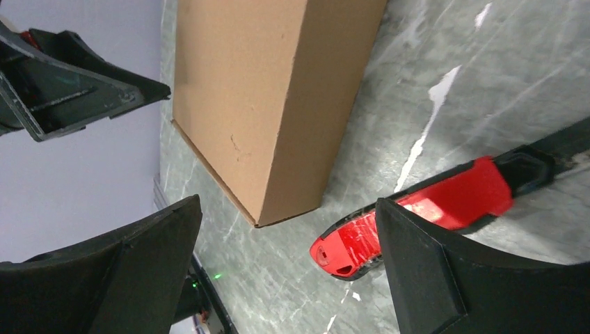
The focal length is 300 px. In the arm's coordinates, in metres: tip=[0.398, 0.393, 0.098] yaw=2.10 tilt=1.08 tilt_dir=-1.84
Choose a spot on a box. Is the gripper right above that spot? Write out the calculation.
Box: pixel (273, 55)
Spot straight below the gripper: (388, 181)
Error right in the image: about -0.033 m
Error up in the image: about 0.076 m
Image right, in the arm's axes = (cos(yaw), sin(yaw)) = (cos(2.10), sin(2.10)) = (-0.505, 0.863)
Image up, in the arm's axes = (-sin(yaw), cos(yaw)) = (-0.863, -0.505)
Move = error right * image right + error up * image up = -0.033 * (-0.505, 0.863) + 0.076 * (-0.863, -0.505) = (-0.049, -0.067) m
Target = tip + move = (0.398, 0.393) + (-0.049, -0.067) = (0.349, 0.326) m
Distance to move = sqrt((-0.049)^2 + (-0.067)^2) = 0.083 m
Lined up (within 0.02 m)? 0.083 >= 0.02, so no
